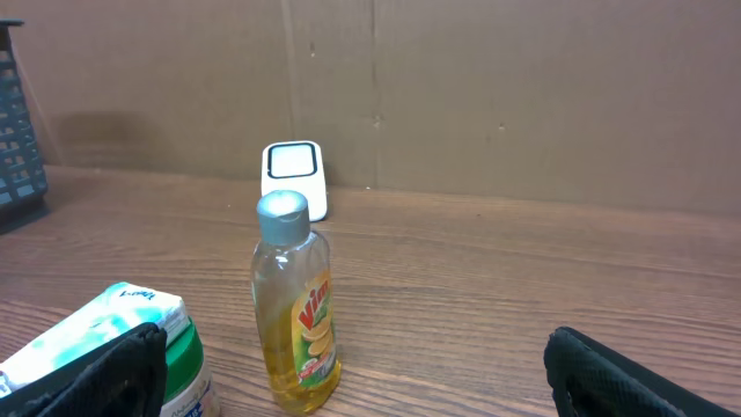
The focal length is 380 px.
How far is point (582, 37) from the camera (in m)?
0.488
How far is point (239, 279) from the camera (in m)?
0.428
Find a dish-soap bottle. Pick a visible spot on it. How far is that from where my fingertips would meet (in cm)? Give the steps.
Where the fingertips would meet: pixel (366, 344), depth ≈ 9.5 cm
Dish-soap bottle: pixel (292, 282), depth ≈ 23.3 cm
Forward = object depth − fingertip depth = 23.3 − 9.5 = 13.8 cm
Right of the fingertips ≈ -4.6 cm
Down from the fingertips ≈ 1.2 cm
Straight-line distance = √(forward² + right² + down²) = √(13.8² + (-4.6)² + 1.2²) = 14.6 cm
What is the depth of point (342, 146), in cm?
64.4
